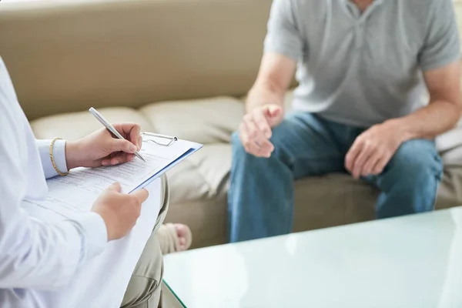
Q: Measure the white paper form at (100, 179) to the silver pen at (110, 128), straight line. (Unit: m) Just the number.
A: 0.097
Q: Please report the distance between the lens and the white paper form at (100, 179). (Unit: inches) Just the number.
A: 62.5
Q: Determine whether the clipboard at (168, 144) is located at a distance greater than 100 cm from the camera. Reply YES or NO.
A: YES.
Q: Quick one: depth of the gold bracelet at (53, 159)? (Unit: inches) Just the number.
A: 63.8
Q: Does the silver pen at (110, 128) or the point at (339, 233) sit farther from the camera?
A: point at (339, 233)
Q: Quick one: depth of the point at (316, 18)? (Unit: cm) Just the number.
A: 221.0
